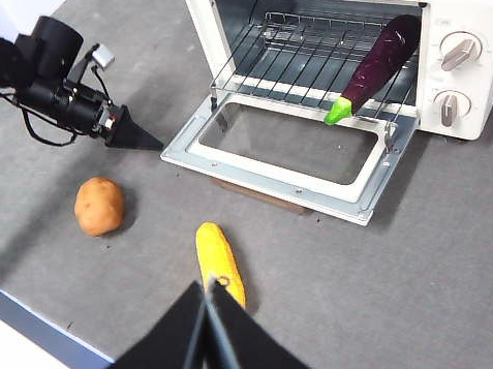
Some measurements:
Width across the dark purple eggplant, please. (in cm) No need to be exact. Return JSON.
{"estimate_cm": 4}
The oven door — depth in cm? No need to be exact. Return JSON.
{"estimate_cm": 64}
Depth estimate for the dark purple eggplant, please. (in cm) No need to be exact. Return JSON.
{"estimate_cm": 52}
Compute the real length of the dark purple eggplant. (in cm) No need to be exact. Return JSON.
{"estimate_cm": 14}
